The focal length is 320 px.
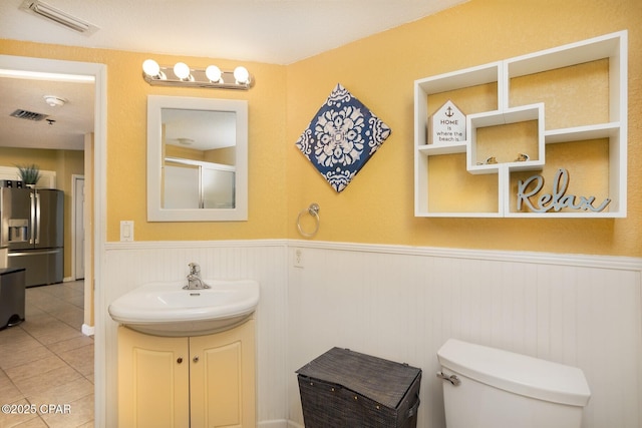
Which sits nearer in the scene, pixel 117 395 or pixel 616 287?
pixel 616 287

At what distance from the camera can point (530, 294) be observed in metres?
1.25

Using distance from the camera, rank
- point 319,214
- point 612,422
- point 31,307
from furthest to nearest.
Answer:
point 31,307
point 319,214
point 612,422

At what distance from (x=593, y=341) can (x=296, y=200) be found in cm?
147

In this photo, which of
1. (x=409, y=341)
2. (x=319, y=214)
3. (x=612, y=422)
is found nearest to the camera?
(x=612, y=422)

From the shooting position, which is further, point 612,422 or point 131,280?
point 131,280

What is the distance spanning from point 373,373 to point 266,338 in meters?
0.77

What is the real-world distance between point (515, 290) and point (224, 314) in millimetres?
1221

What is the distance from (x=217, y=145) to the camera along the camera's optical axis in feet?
6.03

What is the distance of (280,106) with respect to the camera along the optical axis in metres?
1.92

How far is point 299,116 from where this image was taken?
1.88 m

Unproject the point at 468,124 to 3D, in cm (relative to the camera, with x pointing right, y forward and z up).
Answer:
(58, 124, 35)

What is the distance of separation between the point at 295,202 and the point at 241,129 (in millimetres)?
531

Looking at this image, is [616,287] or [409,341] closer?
[616,287]

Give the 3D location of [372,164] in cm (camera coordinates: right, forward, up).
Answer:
(27, 164, 25)

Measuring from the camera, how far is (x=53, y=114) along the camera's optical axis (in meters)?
2.87

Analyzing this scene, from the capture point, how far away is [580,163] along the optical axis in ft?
3.81

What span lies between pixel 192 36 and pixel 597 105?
1812 mm

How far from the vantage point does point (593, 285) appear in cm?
114

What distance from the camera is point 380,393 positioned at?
1.19m

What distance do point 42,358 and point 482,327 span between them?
353 cm

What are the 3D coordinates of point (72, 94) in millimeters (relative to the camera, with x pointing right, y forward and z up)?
(-1874, 2385, 901)

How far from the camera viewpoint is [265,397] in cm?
186
